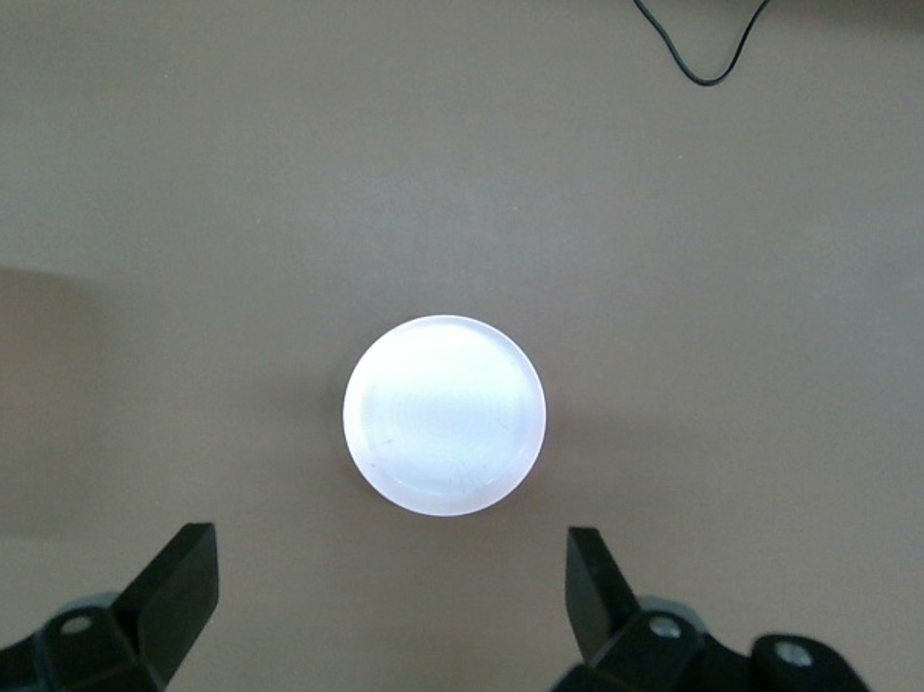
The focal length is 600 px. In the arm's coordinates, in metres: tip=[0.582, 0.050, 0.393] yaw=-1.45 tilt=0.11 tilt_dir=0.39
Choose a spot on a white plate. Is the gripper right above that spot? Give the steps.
White plate: at (445, 406)
Where the gripper would land: (434, 385)
Gap right in the image ≈ 0.010 m
Gap up in the image ≈ -0.020 m
Image right, in the arm's axes = (cos(yaw), sin(yaw)) = (cos(-1.45), sin(-1.45)) = (0.121, -0.993)
Image up, in the arm's axes = (-sin(yaw), cos(yaw)) = (0.993, 0.121)
Move = gap right · image right + gap up · image up = 0.010 · (0.121, -0.993) + (-0.020) · (0.993, 0.121) = (-0.019, -0.012) m
Goal = tip + move = (0.582, 0.050) + (-0.019, -0.012) = (0.563, 0.038) m
Distance to move = √((-0.019)² + (-0.012)²) = 0.022 m
Lined up (within 0.02 m)? 0.022 ≥ 0.02, so no
